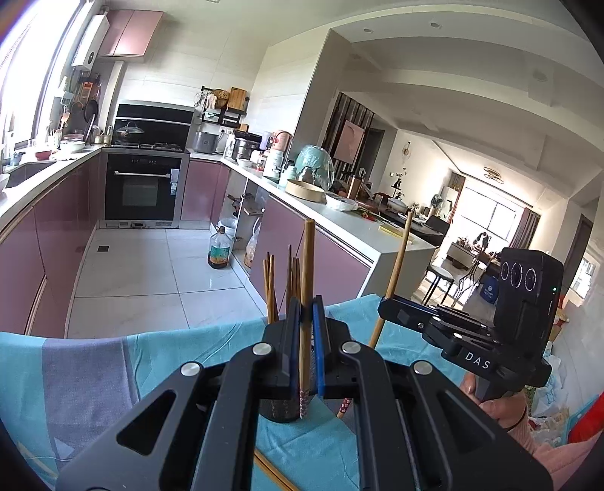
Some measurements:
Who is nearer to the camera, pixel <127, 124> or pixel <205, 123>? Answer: pixel <127, 124>
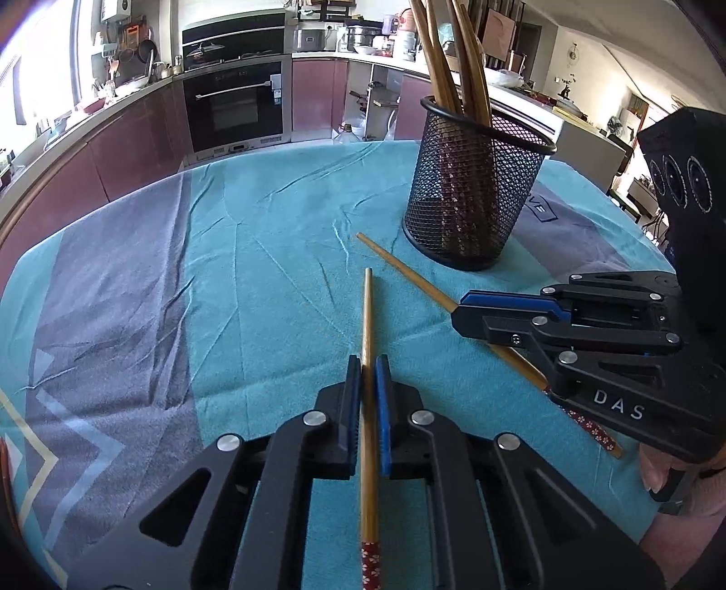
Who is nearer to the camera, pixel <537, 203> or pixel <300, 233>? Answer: pixel <300, 233>
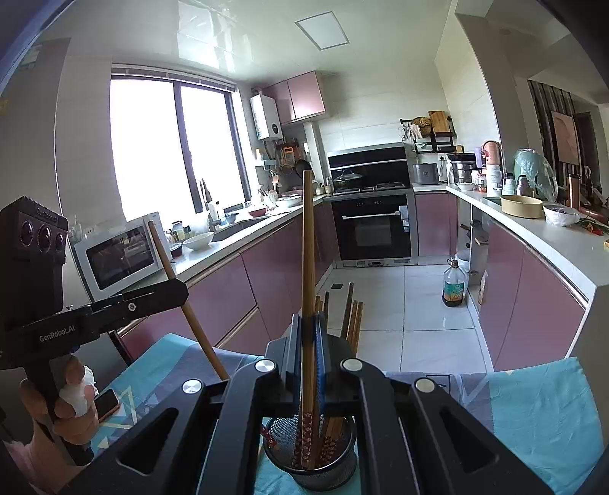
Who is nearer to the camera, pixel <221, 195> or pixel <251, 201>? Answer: pixel <221, 195>
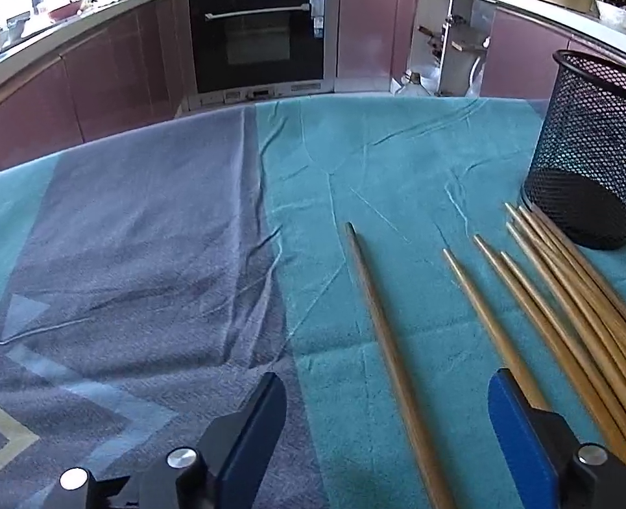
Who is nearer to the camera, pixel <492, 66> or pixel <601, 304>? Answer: pixel <601, 304>
